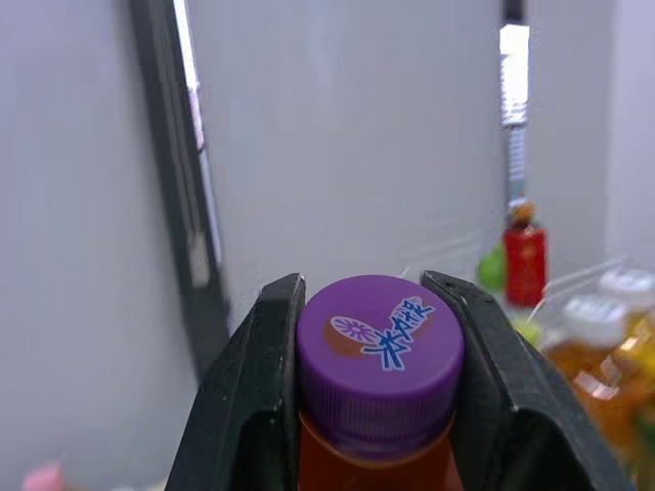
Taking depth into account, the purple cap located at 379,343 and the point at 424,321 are 0.4 in apart.
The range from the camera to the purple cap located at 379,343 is 2.7 in.
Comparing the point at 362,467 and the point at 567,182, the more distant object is the point at 567,182.
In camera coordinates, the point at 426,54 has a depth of 32.0 in.
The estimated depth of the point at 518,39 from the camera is 34.0 in.
